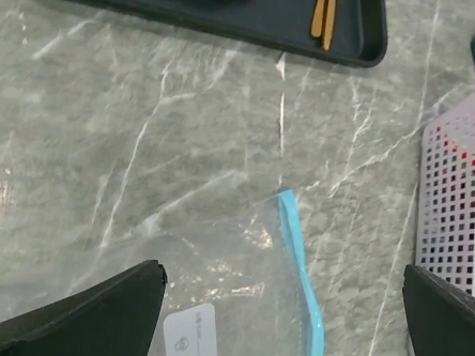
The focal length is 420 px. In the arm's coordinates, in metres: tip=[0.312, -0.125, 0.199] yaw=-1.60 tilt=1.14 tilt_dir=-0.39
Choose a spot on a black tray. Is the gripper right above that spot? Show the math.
Black tray: at (269, 14)
Spot straight below the gripper: (132, 274)
Offset right in the image ~ 0.101 m
Offset up in the image ~ 0.235 m
Image right, in the arm's axes = (cos(yaw), sin(yaw)) = (cos(-1.60), sin(-1.60)) = (-0.029, -1.000)
Image up, in the arm's axes = (-sin(yaw), cos(yaw)) = (1.000, -0.029)
Move = offset right * image right + offset up * image up = 0.101 * (-0.029, -1.000) + 0.235 * (1.000, -0.029) = (0.232, -0.108) m
New position = tip + move = (0.312, -0.125) + (0.232, -0.108) = (0.544, -0.233) m
Distance to move = sqrt(0.232**2 + (-0.108)**2) = 0.256 m
Lined up (within 0.02 m)? 0.256 >= 0.02, so no
